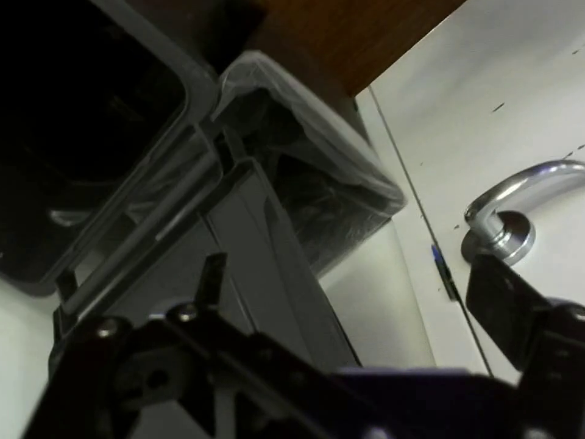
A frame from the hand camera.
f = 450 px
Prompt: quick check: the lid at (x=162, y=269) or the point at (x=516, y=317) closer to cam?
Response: I'd say the point at (x=516, y=317).

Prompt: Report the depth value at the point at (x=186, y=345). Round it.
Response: Roughly 0.10 meters.

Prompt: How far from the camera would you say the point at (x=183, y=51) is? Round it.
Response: That's 0.49 meters.

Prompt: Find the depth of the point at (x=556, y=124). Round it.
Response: Maybe 0.64 meters.

